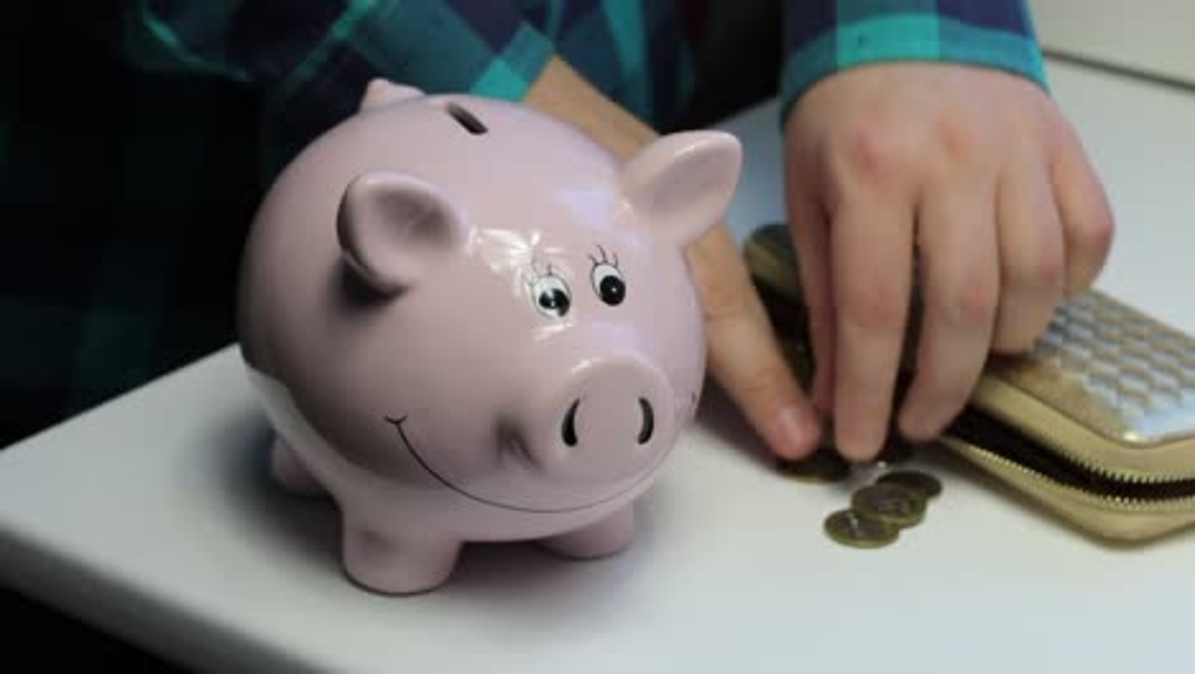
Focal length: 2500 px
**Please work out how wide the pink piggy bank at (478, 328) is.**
approximately 12.8 centimetres

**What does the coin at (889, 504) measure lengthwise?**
approximately 2.2 centimetres

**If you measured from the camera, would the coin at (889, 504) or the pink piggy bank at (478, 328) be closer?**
the pink piggy bank

